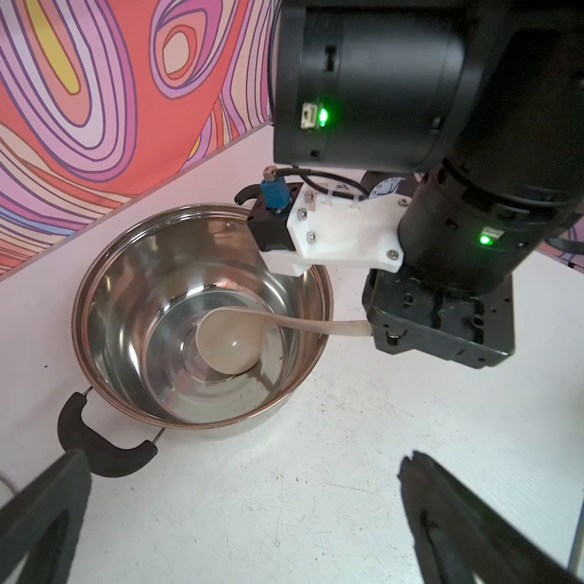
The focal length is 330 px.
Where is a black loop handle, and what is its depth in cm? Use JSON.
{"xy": [113, 461], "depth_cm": 24.3}
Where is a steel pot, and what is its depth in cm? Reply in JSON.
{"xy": [184, 264], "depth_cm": 43.2}
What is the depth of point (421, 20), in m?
0.091
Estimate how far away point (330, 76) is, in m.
0.094
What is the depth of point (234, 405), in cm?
38.3
